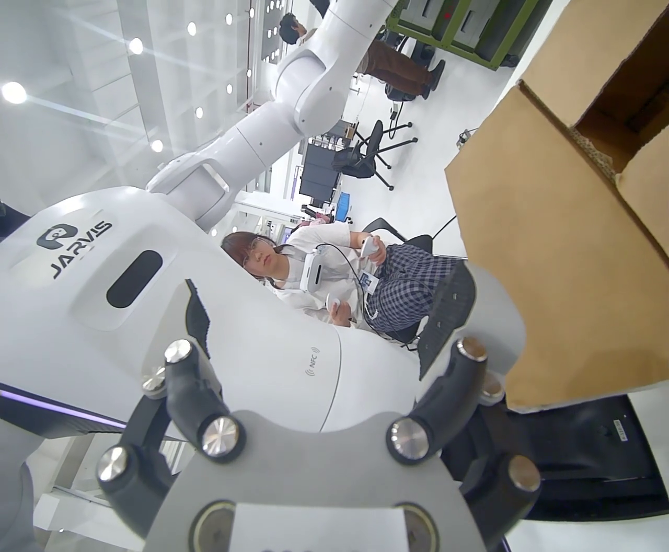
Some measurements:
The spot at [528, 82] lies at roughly 219 millimetres from the camera.
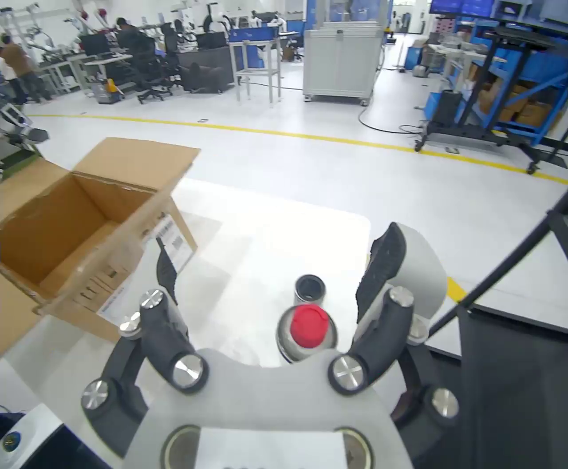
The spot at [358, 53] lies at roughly 2585 millimetres from the camera.
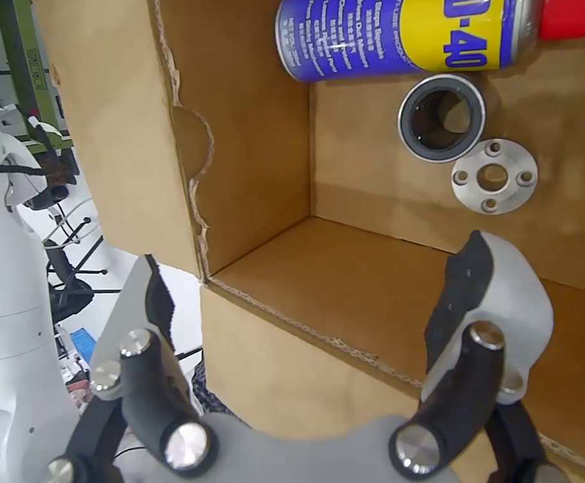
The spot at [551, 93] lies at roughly 181 millimetres from the camera.
